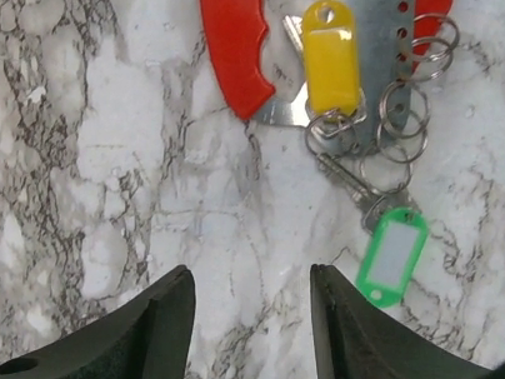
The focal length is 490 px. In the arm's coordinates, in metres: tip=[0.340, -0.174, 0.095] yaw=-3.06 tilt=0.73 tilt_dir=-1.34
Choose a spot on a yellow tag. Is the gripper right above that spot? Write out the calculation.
Yellow tag: at (328, 21)
Going straight down, the gripper lands at: (280, 231)
Offset right in the picture ~ 0.020 m
Offset up in the picture ~ 0.090 m
Picture right, in the arm's axes = (cos(yaw), sin(yaw)) = (cos(-3.06), sin(-3.06)) = (-0.997, -0.082)
Picture up, in the arm's axes = (-sin(yaw), cos(yaw)) = (0.082, -0.997)
Move = offset right * picture right + offset up * picture up = 0.020 * (-0.997, -0.082) + 0.090 * (0.082, -0.997) = (-0.013, -0.091) m
Goal = tip + move = (0.340, -0.174) + (-0.013, -0.091) = (0.327, -0.265) m
Distance to move = sqrt((-0.013)**2 + (-0.091)**2) = 0.092 m
Lined up (within 0.02 m)? 0.092 >= 0.02, so no
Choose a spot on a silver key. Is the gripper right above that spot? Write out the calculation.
Silver key: at (373, 204)
Going straight down, the gripper lands at: (280, 231)
Offset right in the picture ~ 0.041 m
Offset up in the picture ~ 0.014 m
Picture right, in the arm's axes = (cos(yaw), sin(yaw)) = (cos(-3.06), sin(-3.06)) = (-0.997, -0.082)
Picture up, in the arm's axes = (-sin(yaw), cos(yaw)) = (0.082, -0.997)
Move = offset right * picture right + offset up * picture up = 0.041 * (-0.997, -0.082) + 0.014 * (0.082, -0.997) = (-0.040, -0.017) m
Goal = tip + move = (0.340, -0.174) + (-0.040, -0.017) = (0.300, -0.191) m
Distance to move = sqrt((-0.040)**2 + (-0.017)**2) = 0.043 m
Lined up (within 0.02 m)? 0.043 >= 0.02, so no
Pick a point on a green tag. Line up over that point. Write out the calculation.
Green tag: at (400, 235)
Going straight down, the gripper lands at: (280, 231)
Offset right in the picture ~ 0.053 m
Offset up in the picture ~ 0.000 m
Picture right, in the arm's axes = (cos(yaw), sin(yaw)) = (cos(-3.06), sin(-3.06)) = (-0.997, -0.082)
Picture up, in the arm's axes = (-sin(yaw), cos(yaw)) = (0.082, -0.997)
Move = offset right * picture right + offset up * picture up = 0.053 * (-0.997, -0.082) + 0.000 * (0.082, -0.997) = (-0.053, -0.004) m
Goal = tip + move = (0.340, -0.174) + (-0.053, -0.004) = (0.287, -0.178) m
Distance to move = sqrt((-0.053)**2 + (-0.004)**2) = 0.053 m
Lined up to begin with (within 0.02 m)? 0.053 >= 0.02, so no
